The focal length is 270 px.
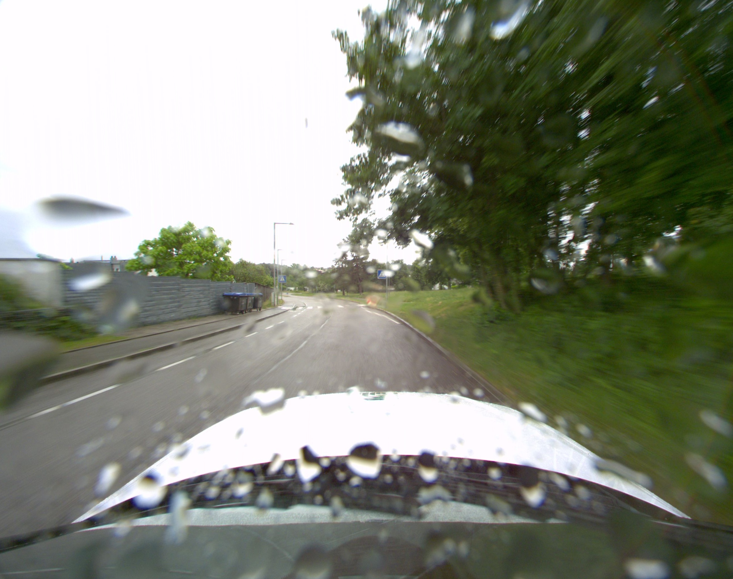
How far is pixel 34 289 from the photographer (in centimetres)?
772

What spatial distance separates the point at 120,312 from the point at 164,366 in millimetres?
6321

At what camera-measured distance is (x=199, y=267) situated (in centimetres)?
1966

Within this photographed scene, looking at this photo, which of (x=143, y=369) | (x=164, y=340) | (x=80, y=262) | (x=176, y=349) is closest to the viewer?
(x=143, y=369)

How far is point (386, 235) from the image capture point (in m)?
10.1

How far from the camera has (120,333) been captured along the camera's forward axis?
928cm

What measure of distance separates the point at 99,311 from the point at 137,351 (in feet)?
12.5

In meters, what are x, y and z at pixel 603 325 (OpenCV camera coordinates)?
(3.78, 0.61, 4.46)

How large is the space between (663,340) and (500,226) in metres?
4.38

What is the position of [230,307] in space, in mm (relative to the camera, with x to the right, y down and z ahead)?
(-8401, 1139, 16292)

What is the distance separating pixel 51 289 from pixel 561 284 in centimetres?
1536

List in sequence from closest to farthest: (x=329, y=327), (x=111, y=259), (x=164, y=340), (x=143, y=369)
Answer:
(x=143, y=369), (x=164, y=340), (x=329, y=327), (x=111, y=259)

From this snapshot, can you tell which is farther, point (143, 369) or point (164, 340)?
point (164, 340)

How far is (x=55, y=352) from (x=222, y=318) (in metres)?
7.85

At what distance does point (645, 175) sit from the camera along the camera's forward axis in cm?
343

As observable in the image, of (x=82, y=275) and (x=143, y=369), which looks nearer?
(x=143, y=369)

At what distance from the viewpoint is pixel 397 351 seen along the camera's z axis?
662 centimetres

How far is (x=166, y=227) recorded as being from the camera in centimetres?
1993

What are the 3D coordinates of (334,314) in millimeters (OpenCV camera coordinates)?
(-2394, 1700, 17899)

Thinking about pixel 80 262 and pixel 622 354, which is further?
pixel 80 262

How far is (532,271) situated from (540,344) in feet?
19.6

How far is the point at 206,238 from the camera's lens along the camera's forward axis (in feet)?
68.5

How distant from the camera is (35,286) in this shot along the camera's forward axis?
771cm
